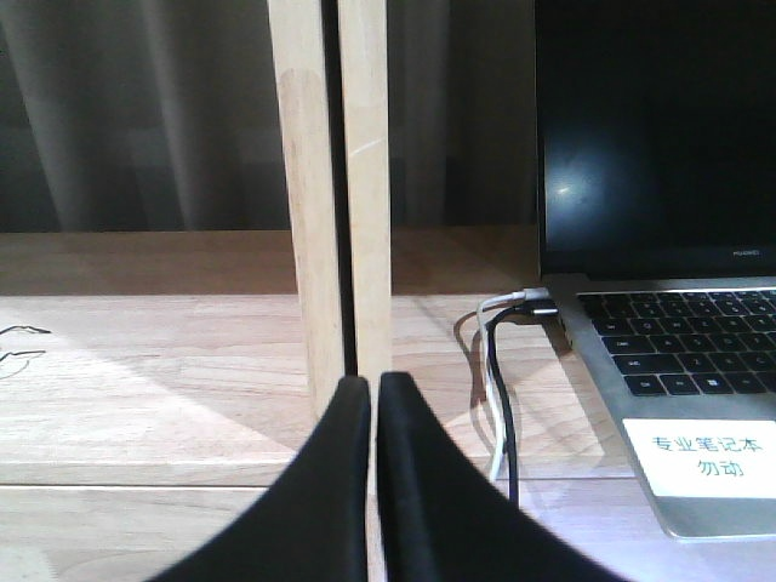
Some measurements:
Input: How far must the fingertips go to be at the small white sticker located at 688,457? Reply in plain English.
Output: 25.1 cm from the fingertips.
